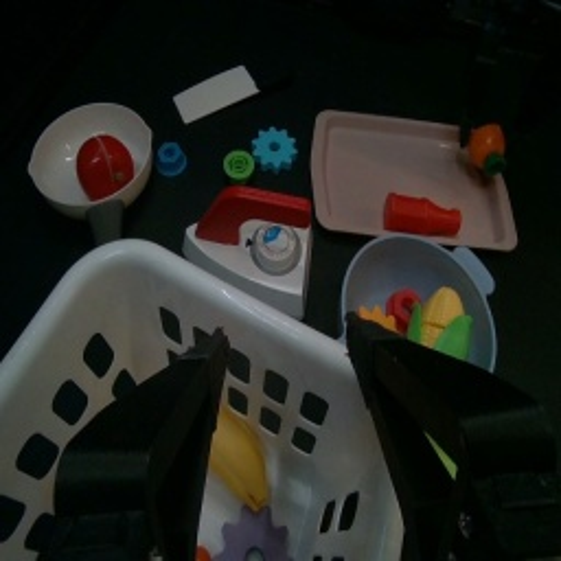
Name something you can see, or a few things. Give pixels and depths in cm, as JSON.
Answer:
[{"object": "pink tray", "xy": [417, 187], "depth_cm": 42.3}]

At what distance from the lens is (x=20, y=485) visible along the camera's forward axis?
7.20 inches

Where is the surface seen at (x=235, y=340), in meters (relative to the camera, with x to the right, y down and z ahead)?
(-0.028, 0.026, 0.206)

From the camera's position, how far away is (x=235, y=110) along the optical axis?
464 millimetres

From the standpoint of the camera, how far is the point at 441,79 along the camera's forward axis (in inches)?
20.31

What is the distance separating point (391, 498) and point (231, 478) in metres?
0.13

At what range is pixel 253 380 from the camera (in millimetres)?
222

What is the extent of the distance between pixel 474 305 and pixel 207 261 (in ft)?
0.79

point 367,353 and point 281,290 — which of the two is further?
point 281,290

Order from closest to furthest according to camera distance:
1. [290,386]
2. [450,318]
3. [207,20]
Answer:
[290,386]
[450,318]
[207,20]

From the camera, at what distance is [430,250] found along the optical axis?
0.32 m

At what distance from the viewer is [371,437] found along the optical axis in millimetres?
191

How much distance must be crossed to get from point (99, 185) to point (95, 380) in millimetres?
202

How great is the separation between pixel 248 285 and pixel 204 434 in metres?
0.22

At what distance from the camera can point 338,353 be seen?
18.3cm

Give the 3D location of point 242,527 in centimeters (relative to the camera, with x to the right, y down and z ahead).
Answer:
(-2.9, 13.6, 25.3)

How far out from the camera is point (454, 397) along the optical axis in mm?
62

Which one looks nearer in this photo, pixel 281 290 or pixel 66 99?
pixel 281 290
